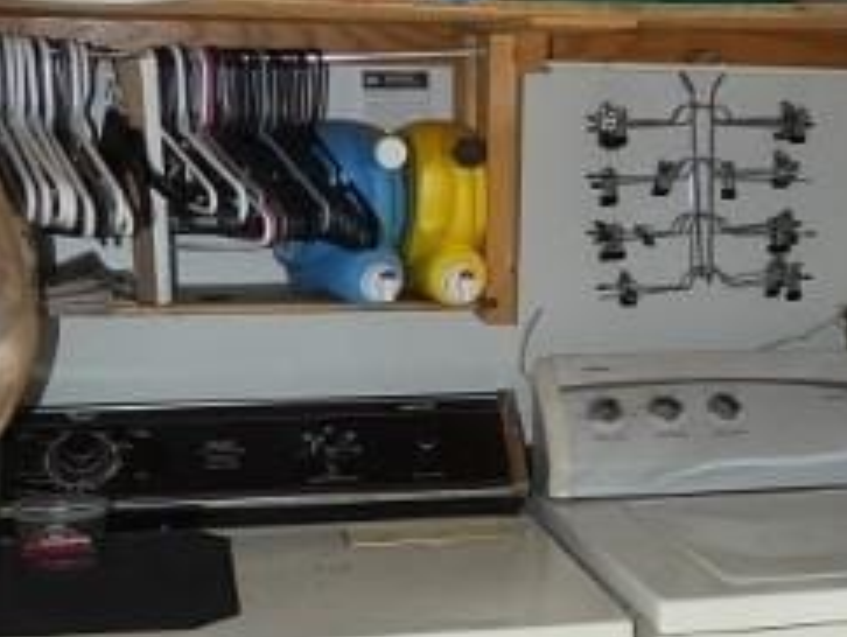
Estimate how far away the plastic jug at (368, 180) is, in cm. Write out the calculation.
Edge pixels: (328, 119), (402, 251)
True span ≈ 21.2 cm
Apparent span = √((402 - 328)² + (251 - 119)²) = 151 px
Focal length ≈ 1750 px
Distance = focal length × true span / apparent span = 1750 × 21.2 / 151 = 245.7 cm
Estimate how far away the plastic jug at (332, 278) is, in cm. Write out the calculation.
Edge pixels: (280, 264), (404, 278)
True span ≈ 17.5 cm
Apparent span = √((404 - 280)² + (278 - 264)²) = 125 px
Distance = focal length × true span / apparent span = 1750 × 17.5 / 125 = 245.0 cm
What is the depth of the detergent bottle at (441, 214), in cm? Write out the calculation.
Edge pixels: (447, 121), (447, 310)
True span ≈ 26.6 cm
Apparent span = 310 - 121 = 189 px
Distance = focal length × true span / apparent span = 1750 × 26.6 / 189 = 246.3 cm
